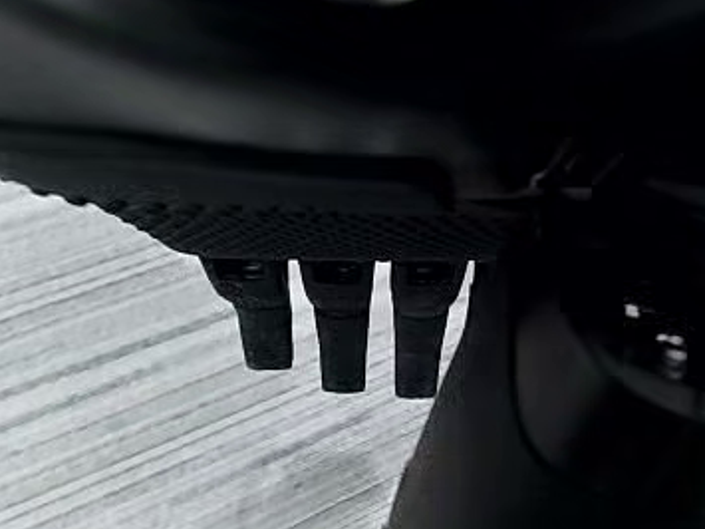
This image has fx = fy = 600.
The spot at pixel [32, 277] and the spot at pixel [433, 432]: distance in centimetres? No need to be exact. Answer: The real-world distance between the spot at pixel [32, 277] and the spot at pixel [433, 432] is approximately 55 centimeters.
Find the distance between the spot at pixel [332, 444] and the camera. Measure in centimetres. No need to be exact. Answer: The spot at pixel [332, 444] is at a depth of 50 centimeters.
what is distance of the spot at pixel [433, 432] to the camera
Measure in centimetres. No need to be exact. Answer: The range from the camera to the spot at pixel [433, 432] is 7 centimeters.
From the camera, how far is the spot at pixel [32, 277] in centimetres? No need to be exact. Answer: The depth at the spot at pixel [32, 277] is 54 centimeters.
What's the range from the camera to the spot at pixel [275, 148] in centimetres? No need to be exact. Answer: From the viewpoint of this photo, the spot at pixel [275, 148] is 6 centimeters away.
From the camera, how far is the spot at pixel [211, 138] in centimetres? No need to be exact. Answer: The distance between the lens and the spot at pixel [211, 138] is 6 centimeters.
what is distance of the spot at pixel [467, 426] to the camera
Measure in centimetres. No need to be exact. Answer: The camera sees the spot at pixel [467, 426] at a depth of 6 centimeters.
